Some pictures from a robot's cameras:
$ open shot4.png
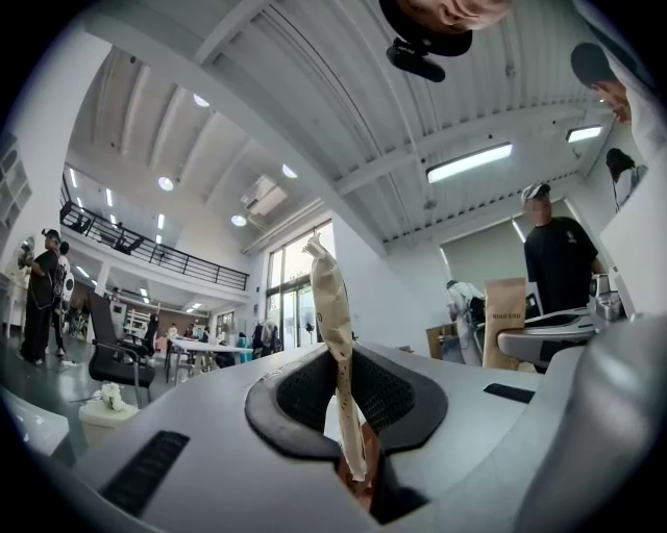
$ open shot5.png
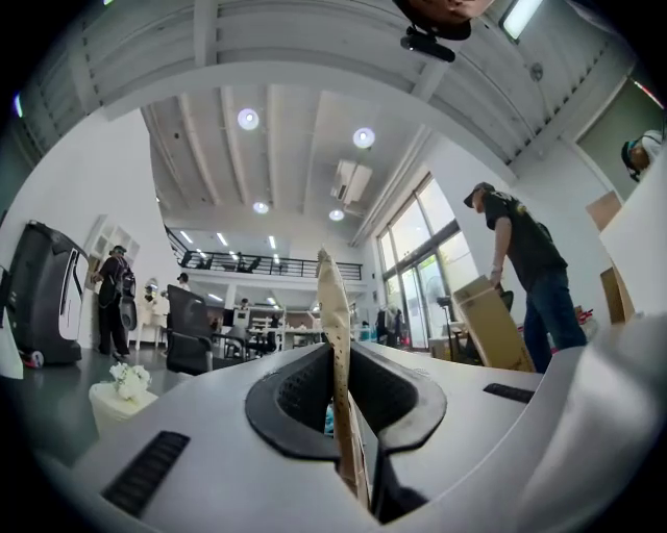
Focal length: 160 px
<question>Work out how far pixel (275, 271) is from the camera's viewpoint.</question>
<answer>6.05 m</answer>
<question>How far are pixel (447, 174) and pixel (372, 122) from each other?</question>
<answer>2.59 m</answer>
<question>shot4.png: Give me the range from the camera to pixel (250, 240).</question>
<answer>6.71 m</answer>
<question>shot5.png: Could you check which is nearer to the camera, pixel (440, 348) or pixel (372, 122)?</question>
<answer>pixel (440, 348)</answer>
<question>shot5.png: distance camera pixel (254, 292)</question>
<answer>6.07 m</answer>
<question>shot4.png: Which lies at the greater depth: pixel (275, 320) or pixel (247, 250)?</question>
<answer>pixel (247, 250)</answer>
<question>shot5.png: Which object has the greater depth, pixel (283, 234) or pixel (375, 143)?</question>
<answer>pixel (283, 234)</answer>
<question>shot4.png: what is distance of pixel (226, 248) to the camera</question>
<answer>5.68 m</answer>
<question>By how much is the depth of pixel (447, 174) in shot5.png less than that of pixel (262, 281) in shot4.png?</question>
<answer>2.91 m</answer>
